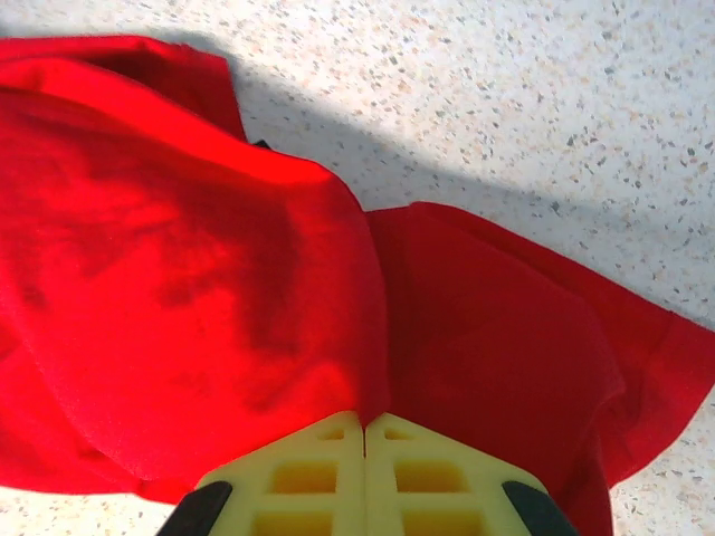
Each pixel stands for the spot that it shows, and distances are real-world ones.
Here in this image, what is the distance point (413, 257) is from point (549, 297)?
5.8cm

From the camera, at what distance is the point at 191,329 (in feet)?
0.48

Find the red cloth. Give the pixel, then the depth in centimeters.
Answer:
(223, 278), 15.0 centimeters

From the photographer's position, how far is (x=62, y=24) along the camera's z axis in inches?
11.58

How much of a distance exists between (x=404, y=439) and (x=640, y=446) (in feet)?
0.47

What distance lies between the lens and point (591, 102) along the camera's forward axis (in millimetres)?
198

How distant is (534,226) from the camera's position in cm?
19.8

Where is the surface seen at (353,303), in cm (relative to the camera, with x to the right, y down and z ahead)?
(-0.2, 1.0, 14.5)

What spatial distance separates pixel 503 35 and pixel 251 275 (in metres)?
0.17

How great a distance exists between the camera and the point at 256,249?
6.19 inches

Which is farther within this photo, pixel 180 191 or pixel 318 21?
pixel 318 21

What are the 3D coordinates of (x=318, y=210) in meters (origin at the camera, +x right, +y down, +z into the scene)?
(-0.016, -0.024, 0.171)

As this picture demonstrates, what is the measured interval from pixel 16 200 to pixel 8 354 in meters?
0.09

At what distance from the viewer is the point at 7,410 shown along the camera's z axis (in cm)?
22.0

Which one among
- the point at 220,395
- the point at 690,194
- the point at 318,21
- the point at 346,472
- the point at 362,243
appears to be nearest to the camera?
the point at 346,472

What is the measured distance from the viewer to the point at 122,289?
0.15 meters

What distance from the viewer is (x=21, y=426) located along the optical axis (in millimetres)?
222

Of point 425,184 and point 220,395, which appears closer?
point 220,395
